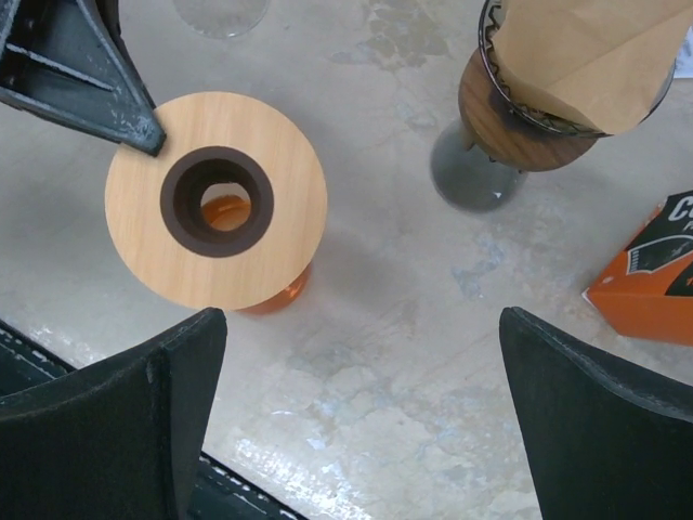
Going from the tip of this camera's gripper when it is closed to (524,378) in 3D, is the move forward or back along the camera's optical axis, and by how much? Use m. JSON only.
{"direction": "back", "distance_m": 0.024}

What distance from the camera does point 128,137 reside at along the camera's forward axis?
0.251m

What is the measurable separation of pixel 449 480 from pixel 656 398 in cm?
36.7

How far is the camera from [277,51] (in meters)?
0.461

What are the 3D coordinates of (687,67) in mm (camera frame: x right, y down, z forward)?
(348, -197, 463)

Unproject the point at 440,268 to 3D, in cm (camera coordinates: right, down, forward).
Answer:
(8.6, 0.7, 42.8)

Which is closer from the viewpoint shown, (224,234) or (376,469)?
(224,234)

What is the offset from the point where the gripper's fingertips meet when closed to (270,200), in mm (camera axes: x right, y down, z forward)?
(-47, -50, 111)

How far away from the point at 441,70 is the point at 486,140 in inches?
7.69

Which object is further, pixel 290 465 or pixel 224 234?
pixel 290 465

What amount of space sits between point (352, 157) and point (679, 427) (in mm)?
402

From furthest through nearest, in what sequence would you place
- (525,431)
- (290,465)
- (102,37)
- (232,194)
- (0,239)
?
1. (0,239)
2. (290,465)
3. (232,194)
4. (102,37)
5. (525,431)

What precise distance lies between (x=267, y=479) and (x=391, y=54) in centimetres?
40.8

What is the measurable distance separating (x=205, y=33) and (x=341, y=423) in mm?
388

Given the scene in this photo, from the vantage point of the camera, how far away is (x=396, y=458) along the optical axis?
400 millimetres

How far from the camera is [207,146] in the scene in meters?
0.259

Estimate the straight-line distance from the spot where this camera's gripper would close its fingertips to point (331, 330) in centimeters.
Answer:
27.3

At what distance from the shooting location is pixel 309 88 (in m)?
0.455

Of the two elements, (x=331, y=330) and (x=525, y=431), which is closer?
(x=525, y=431)

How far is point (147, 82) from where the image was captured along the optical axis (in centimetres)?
45.3

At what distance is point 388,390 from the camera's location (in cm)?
41.0

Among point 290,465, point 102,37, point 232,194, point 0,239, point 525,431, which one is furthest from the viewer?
point 0,239

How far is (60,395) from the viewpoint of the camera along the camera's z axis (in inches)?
3.17

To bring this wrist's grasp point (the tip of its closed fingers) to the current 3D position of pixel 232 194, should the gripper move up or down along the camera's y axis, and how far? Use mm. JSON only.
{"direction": "up", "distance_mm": 58}

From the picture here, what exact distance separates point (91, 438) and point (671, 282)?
38.0 centimetres

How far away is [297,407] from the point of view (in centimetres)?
40.7

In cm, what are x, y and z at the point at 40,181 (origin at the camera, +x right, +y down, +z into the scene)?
(-27.6, -7.1, 43.6)
